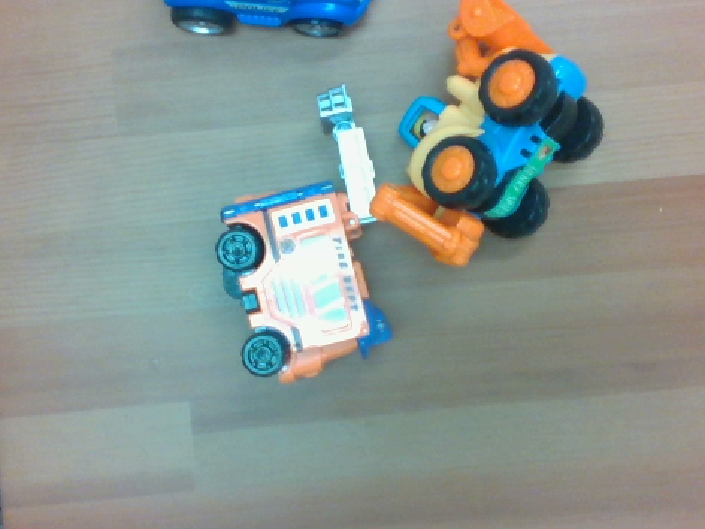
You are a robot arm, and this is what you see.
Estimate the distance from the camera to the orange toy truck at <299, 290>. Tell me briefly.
40.4 centimetres, roughly.
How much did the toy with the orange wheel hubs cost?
I can't tell its price from a photo.
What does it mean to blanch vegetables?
Boil briefly, then chill in ice water.
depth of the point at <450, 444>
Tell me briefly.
The depth is 44.3 centimetres.
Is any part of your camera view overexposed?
Yes, the side of the toy fire vehicle near the middle looks washed out by bright light.
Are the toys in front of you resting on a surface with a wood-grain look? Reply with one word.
Yes
